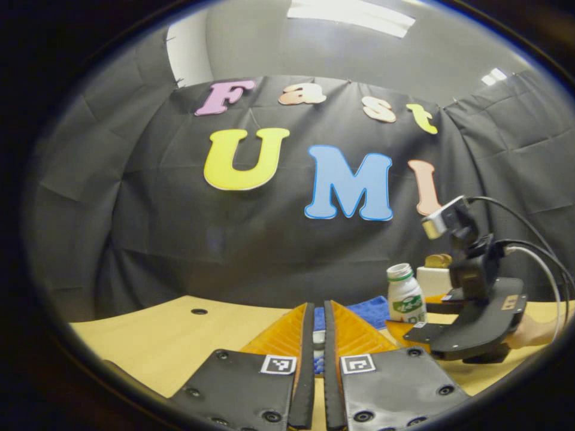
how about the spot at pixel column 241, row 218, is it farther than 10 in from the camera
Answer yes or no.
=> yes
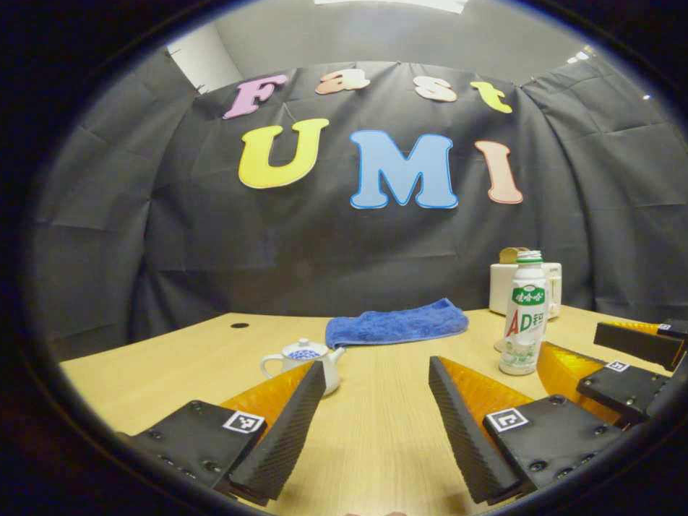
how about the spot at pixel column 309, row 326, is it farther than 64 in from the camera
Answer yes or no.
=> no
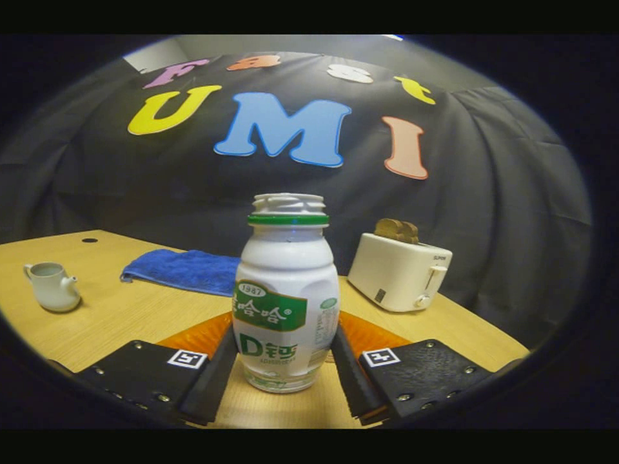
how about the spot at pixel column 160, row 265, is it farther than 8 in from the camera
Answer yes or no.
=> yes
